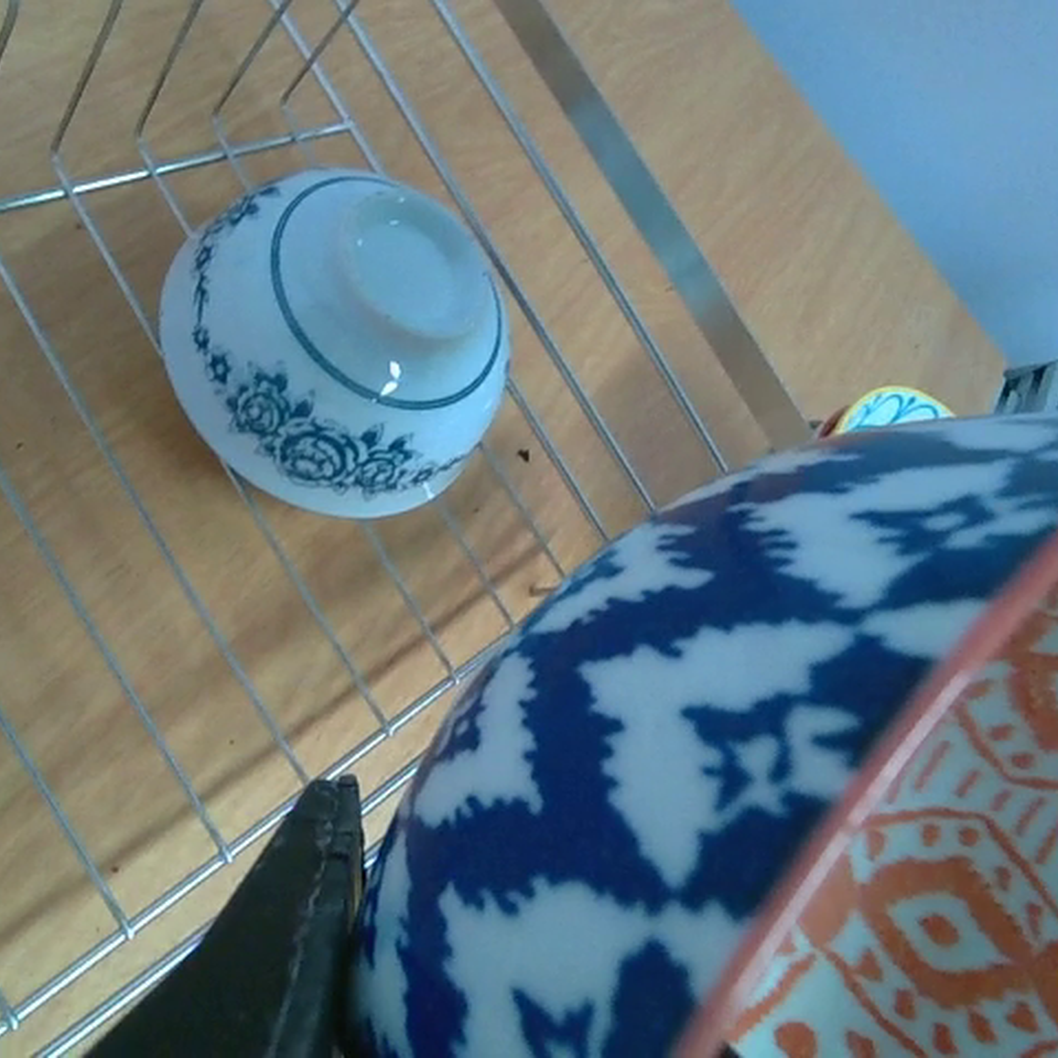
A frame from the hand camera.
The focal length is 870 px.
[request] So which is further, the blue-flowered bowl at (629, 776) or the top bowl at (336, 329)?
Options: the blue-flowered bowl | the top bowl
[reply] the top bowl
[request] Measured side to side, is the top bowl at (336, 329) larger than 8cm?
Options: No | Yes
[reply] Yes
